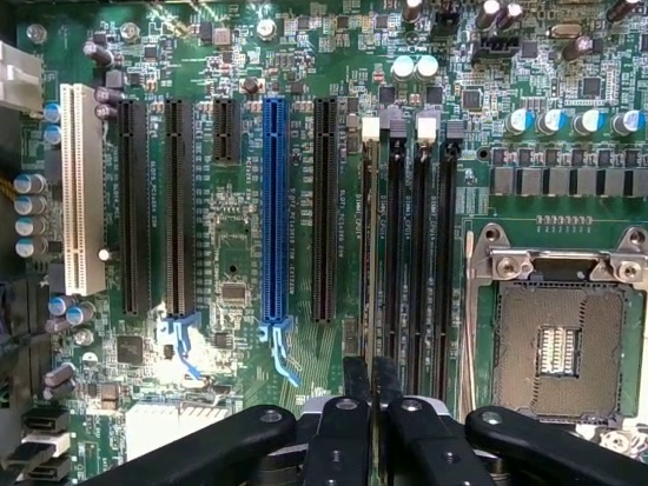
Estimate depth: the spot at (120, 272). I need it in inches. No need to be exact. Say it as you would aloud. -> Eight inches
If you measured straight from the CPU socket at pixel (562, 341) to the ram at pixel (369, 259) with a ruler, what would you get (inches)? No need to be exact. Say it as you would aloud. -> Three inches
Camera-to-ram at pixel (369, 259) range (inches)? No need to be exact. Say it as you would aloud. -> Seven inches
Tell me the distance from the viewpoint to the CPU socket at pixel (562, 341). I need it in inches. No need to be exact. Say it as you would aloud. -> Seven inches
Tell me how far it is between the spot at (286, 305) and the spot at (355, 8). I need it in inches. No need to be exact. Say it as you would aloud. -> Five inches
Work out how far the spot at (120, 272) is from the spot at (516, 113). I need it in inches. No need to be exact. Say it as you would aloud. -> Seven inches
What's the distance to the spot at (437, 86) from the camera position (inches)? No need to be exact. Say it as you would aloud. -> Seven inches
